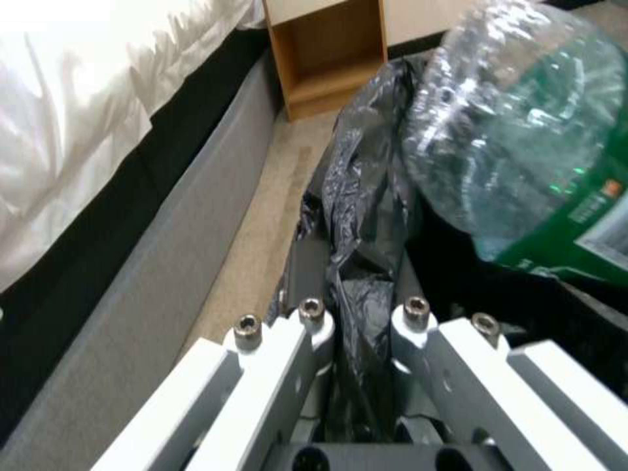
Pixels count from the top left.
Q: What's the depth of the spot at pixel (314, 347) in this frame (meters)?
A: 0.089
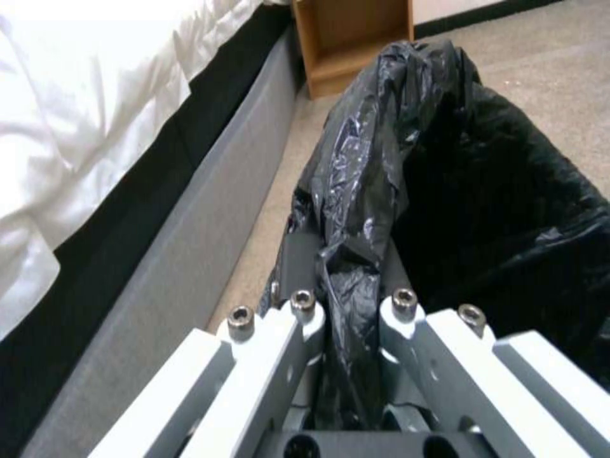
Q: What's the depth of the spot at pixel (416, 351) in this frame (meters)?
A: 0.083
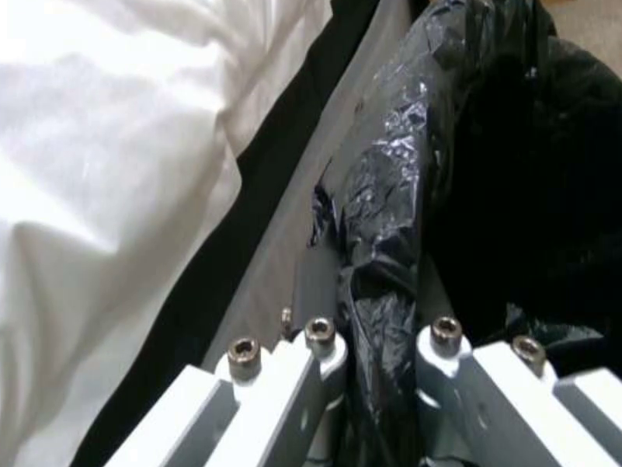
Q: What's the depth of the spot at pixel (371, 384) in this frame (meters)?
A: 0.092
